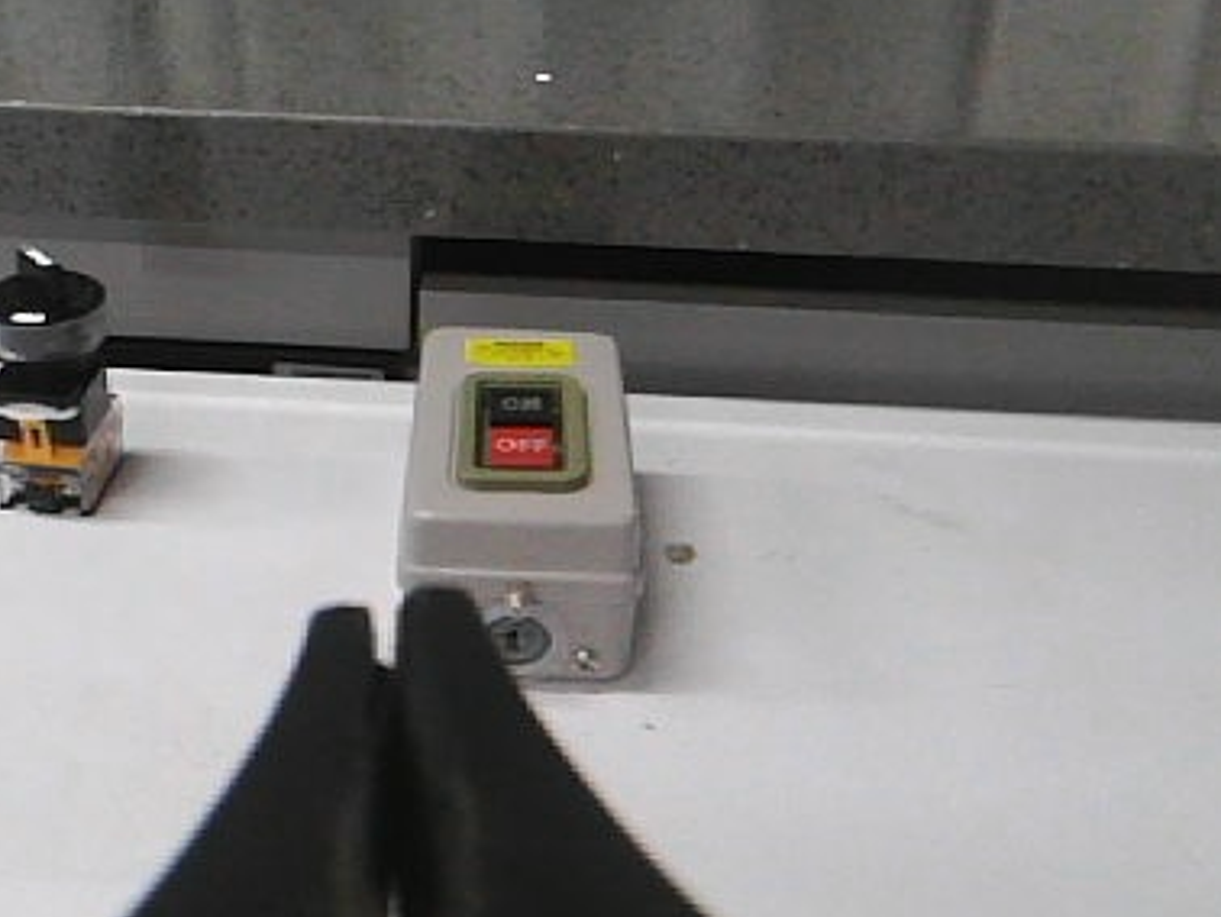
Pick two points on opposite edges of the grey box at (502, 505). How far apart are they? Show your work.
True size ≈ 5.6 cm
Opposite edges: (402, 505), (637, 505)
Size in pixels = 637 - 402 = 235 px
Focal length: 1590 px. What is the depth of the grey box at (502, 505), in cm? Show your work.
Distance = focal length × true size / size in pixels = 1590 × 5.6 / 235 = 37.9 cm
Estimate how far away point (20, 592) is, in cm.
43.2
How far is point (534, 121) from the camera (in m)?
0.494
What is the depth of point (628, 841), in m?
0.079
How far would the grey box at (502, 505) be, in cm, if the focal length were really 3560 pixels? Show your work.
Distance = focal length × true size / size in pixels = 3560 × 5.6 / 235 = 84.8 cm
